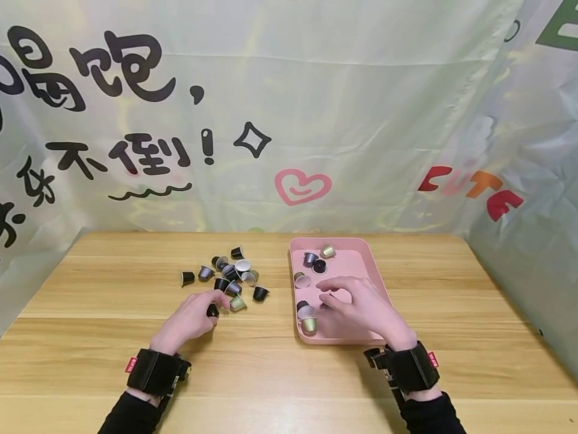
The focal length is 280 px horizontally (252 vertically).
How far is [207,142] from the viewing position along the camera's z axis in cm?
53.1

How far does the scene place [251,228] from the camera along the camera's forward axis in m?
0.754

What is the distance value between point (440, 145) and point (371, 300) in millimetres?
371

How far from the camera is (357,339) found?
1.744 feet

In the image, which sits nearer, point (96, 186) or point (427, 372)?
point (427, 372)

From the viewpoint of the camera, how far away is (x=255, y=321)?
21.57 inches

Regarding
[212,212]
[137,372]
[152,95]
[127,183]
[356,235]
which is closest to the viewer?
[137,372]

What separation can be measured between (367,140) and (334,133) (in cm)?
6.3

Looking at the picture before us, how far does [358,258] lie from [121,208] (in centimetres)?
59.1

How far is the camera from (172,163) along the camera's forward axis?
0.561 meters

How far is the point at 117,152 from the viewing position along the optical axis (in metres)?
0.537

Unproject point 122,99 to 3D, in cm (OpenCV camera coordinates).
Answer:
(-28.3, -22.1, 46.1)

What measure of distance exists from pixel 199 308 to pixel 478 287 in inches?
23.58

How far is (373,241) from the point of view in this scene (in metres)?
0.764

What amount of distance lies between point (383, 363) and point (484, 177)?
1.648ft

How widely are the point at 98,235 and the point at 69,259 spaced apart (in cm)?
9.4

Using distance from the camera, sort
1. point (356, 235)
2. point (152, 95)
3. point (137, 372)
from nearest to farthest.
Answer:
point (137, 372) → point (152, 95) → point (356, 235)

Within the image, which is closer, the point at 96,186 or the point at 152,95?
the point at 152,95

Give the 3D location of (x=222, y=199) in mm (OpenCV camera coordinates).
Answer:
(-158, -46, 657)

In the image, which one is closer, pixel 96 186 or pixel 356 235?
pixel 96 186

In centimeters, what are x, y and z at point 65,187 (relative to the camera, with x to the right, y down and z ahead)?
(-49.8, -7.4, 59.3)

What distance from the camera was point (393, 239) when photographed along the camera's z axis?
775 millimetres

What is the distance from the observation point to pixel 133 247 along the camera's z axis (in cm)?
69.5
